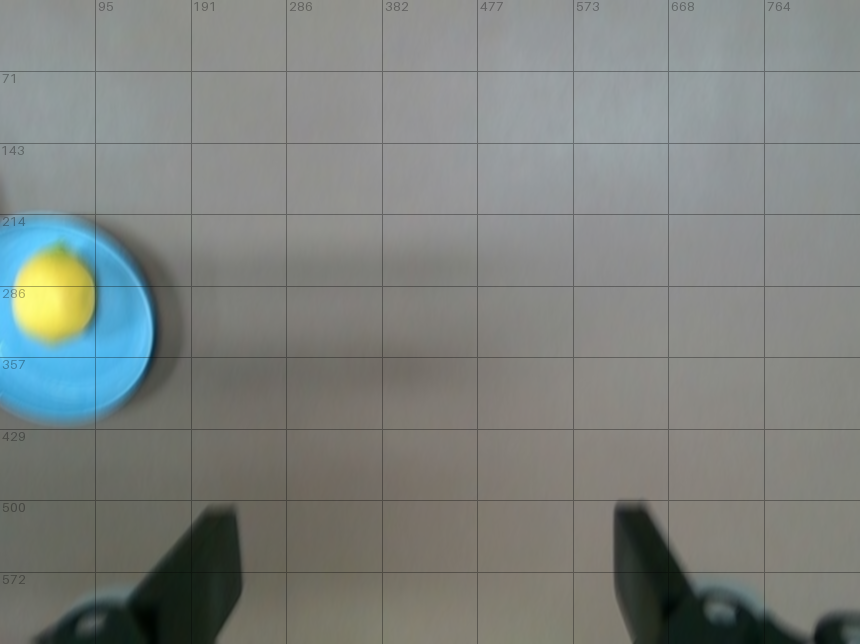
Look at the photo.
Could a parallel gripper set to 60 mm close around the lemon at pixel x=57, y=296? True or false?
False
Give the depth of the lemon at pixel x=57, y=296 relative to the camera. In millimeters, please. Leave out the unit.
561
